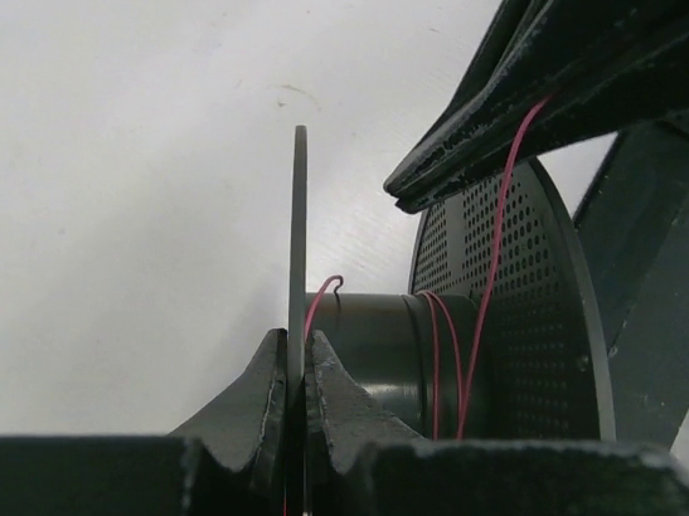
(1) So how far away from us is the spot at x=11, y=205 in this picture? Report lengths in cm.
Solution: Roughly 37.3 centimeters.
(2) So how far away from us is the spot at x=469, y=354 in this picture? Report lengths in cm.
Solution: Roughly 16.9 centimeters.
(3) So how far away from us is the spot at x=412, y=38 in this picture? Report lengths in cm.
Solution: Roughly 44.8 centimeters.
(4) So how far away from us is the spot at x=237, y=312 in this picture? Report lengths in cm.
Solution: Roughly 37.6 centimeters.
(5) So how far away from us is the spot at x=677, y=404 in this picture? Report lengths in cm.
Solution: Roughly 40.3 centimeters.
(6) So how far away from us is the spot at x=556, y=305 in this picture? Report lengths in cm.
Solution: Roughly 13.1 centimeters.
